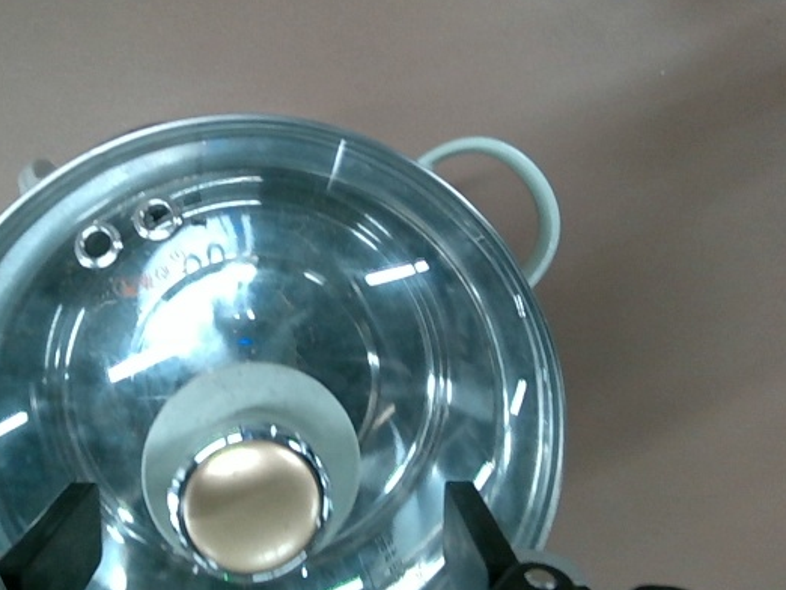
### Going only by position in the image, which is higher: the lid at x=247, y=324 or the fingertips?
The lid at x=247, y=324 is higher in the image.

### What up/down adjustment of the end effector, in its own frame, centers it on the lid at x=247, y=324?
1.5 in up in the tool frame.

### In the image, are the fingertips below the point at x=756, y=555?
No.

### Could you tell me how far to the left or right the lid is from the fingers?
0.5 in to the left.

